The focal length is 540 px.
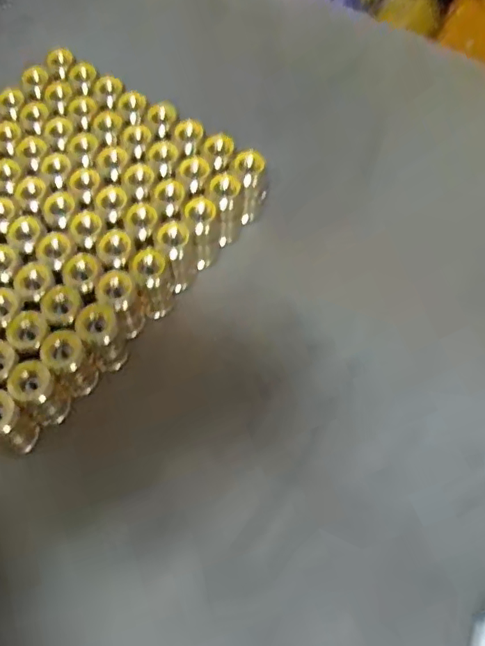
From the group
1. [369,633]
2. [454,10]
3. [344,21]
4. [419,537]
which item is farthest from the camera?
[454,10]

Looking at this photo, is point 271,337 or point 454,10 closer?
point 271,337

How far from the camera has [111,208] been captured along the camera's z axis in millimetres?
447

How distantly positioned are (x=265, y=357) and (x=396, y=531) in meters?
0.164

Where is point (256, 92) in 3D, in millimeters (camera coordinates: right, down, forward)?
(15, -305, 731)

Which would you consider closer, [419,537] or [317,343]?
[419,537]

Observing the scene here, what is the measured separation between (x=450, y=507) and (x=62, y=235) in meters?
0.365

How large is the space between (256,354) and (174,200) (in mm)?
148

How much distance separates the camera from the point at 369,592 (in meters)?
0.385

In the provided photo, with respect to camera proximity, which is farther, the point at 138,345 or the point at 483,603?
the point at 138,345

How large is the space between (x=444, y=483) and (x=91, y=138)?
1.342 ft

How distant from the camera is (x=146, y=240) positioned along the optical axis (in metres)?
0.440

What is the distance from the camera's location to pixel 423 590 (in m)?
0.388

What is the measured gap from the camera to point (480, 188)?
0.533 metres

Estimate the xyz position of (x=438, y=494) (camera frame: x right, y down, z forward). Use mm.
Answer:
(142, 128, 423)

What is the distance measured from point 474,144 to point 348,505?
1.165ft

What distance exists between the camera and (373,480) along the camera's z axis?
428 millimetres

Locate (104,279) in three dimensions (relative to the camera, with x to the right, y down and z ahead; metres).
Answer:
(-0.109, -0.034, 0.417)

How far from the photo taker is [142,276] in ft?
1.382

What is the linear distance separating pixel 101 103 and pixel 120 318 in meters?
0.214

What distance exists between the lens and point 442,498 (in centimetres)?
42.1

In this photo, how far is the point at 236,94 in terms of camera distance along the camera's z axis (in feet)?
2.413

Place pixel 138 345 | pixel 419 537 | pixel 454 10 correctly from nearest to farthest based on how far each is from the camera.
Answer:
pixel 419 537 < pixel 138 345 < pixel 454 10
